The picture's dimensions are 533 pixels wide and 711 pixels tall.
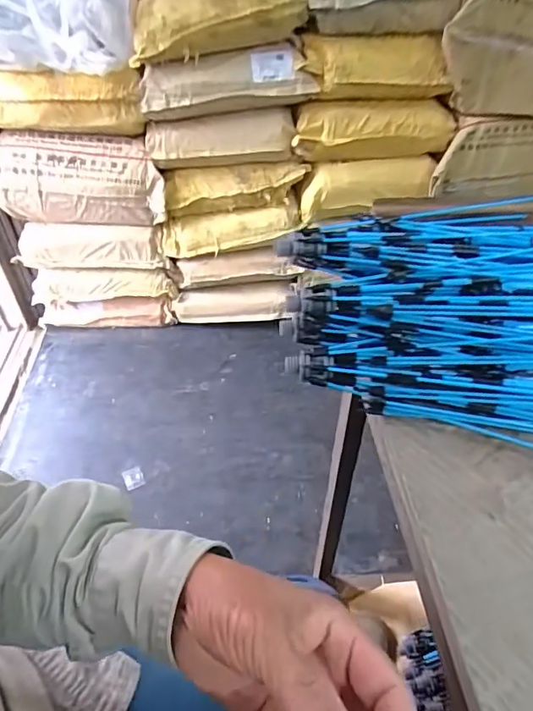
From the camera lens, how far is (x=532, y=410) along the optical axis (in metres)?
0.353

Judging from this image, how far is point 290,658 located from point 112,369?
4.396ft

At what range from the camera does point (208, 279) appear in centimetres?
148.2

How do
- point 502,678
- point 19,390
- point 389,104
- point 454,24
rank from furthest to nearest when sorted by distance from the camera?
point 19,390, point 389,104, point 454,24, point 502,678

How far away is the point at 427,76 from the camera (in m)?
1.212

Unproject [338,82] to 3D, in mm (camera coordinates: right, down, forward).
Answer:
(178, -671, 1179)

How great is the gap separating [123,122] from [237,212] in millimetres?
367

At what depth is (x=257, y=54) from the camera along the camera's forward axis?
1147mm

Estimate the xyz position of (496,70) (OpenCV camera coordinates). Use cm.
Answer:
(53.8, -66.7, 112.3)

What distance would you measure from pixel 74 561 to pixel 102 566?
0.015m

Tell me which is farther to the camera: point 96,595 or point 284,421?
point 284,421

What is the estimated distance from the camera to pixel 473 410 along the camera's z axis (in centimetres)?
35.7

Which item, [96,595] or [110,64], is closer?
[96,595]

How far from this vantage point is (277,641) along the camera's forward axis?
0.654ft

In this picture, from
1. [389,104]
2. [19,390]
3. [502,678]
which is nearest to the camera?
[502,678]

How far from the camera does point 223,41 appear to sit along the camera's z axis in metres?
1.127

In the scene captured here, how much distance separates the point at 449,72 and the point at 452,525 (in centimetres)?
121.7

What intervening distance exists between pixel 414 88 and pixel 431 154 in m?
0.181

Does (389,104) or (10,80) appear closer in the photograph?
(10,80)

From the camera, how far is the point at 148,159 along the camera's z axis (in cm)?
123.6

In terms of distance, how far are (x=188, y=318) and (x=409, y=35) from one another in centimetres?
96.9

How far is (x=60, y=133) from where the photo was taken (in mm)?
1202

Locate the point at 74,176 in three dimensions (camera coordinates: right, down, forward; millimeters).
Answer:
(-494, -460, 1231)
